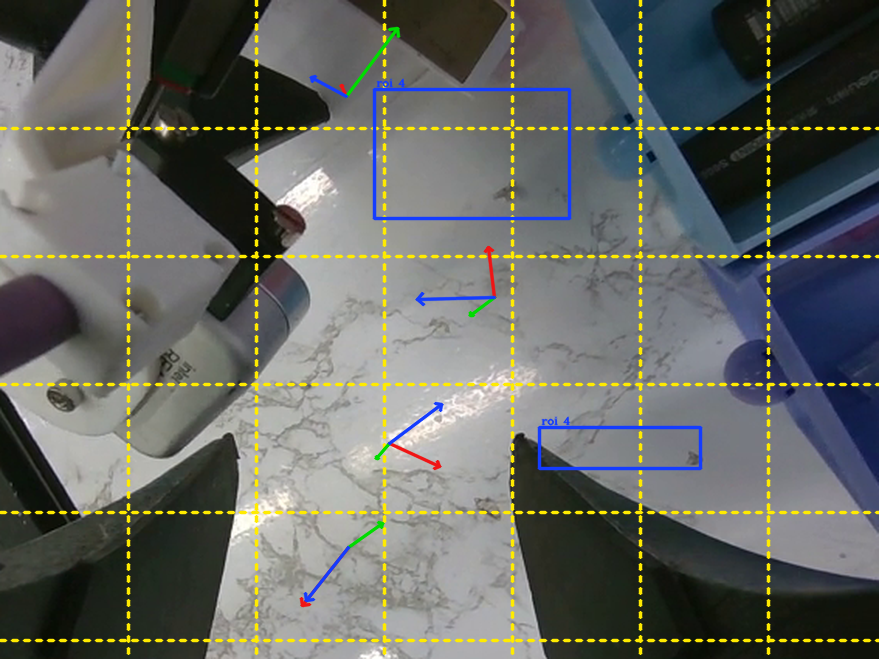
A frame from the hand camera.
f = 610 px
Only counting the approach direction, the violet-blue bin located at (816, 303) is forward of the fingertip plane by 6.0 cm.
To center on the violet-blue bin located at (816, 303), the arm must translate right.
